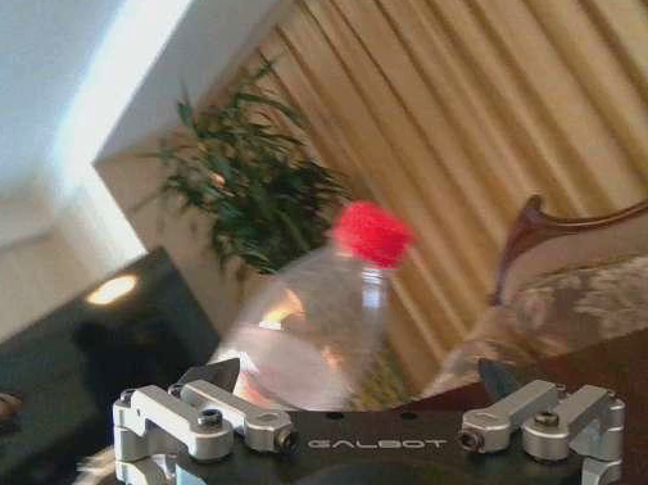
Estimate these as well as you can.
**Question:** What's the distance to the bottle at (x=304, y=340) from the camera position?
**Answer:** Approximately 22.4 cm.

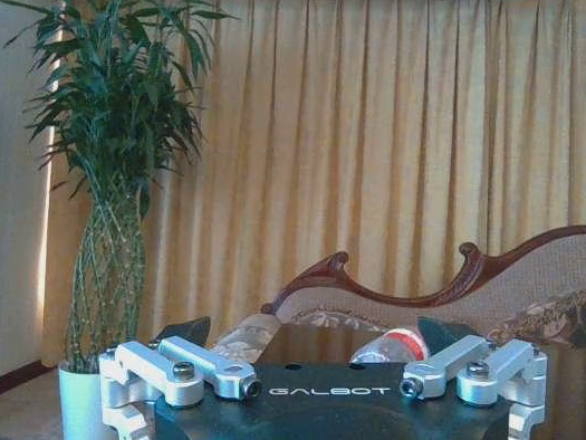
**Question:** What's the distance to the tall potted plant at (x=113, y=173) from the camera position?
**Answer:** Approximately 191.8 cm.

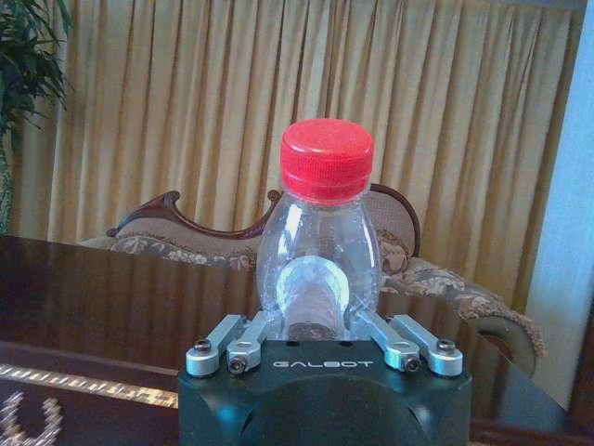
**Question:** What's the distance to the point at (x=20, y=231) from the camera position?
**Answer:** Approximately 254.9 cm.

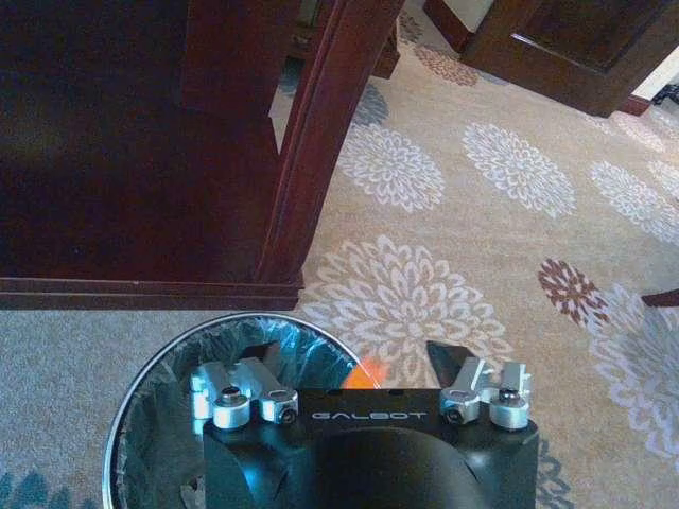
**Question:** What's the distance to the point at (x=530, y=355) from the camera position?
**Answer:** Approximately 84.3 cm.

